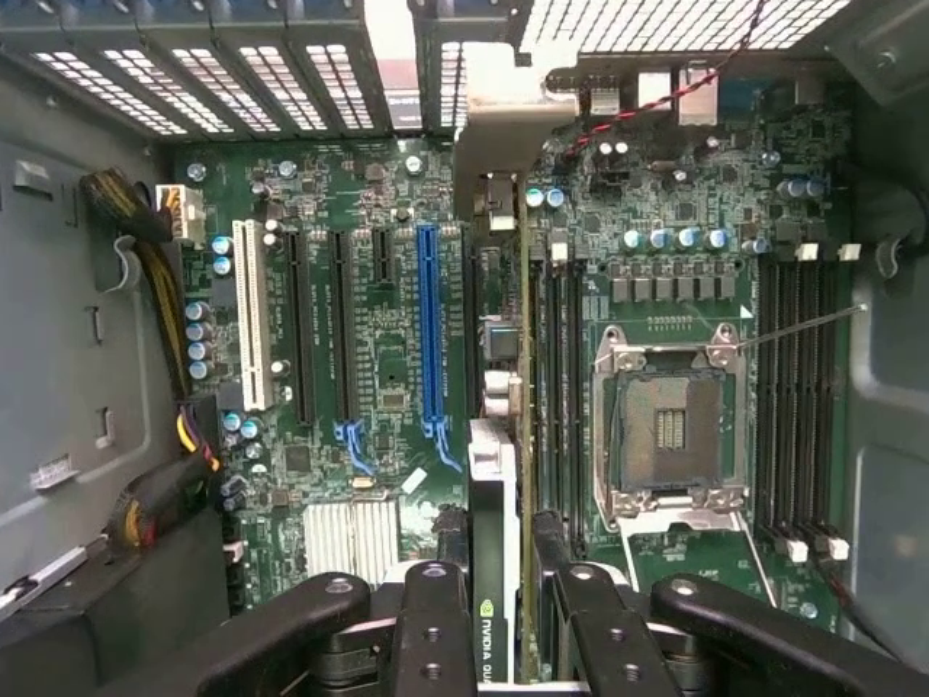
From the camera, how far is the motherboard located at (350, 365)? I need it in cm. 27cm
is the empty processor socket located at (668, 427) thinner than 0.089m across yes
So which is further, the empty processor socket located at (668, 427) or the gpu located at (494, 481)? the empty processor socket
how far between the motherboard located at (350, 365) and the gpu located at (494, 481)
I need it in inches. 6in
